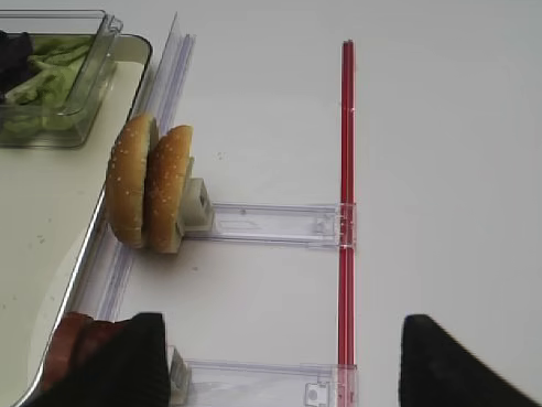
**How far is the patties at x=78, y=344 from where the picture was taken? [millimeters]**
~300 millimeters

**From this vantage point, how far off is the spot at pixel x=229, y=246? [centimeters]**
~40.2 centimeters

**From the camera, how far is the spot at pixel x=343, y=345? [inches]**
~13.8 inches

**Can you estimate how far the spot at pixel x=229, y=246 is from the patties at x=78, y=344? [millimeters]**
~134 millimeters

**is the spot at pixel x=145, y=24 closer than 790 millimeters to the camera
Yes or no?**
yes

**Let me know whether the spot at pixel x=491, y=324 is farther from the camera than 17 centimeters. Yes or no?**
yes

